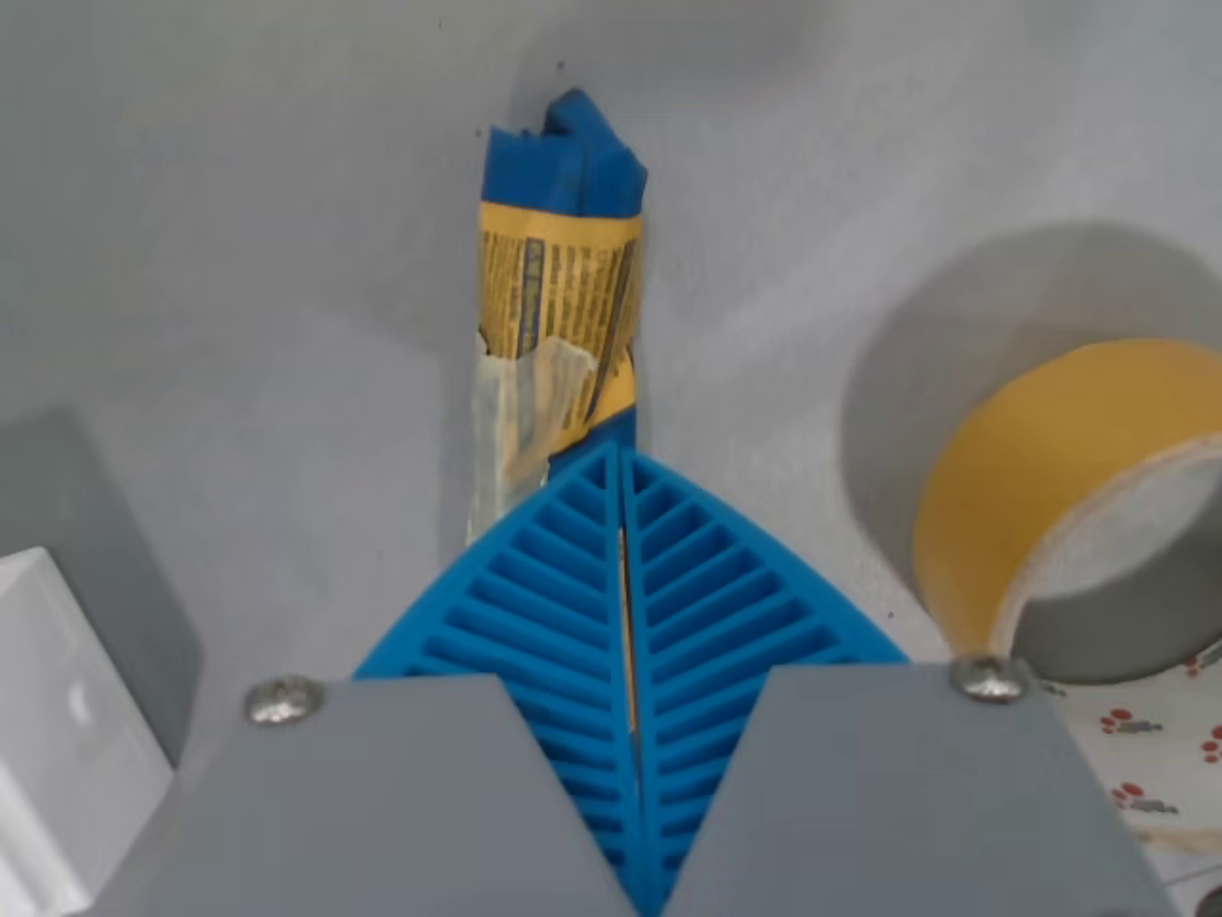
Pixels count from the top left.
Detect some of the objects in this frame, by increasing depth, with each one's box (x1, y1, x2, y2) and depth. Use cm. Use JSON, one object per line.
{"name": "yellow tape roll", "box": [913, 340, 1222, 655], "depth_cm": 20.9}
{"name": "white box", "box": [0, 548, 172, 917], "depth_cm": 24.2}

